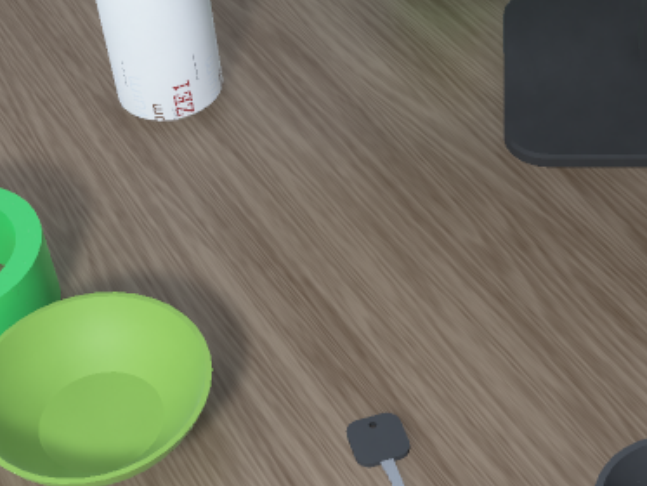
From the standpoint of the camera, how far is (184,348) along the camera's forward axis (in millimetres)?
675

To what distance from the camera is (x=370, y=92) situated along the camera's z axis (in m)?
0.848

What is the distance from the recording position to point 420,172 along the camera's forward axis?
0.791 m

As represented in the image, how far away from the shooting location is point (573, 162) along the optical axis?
30.66 inches
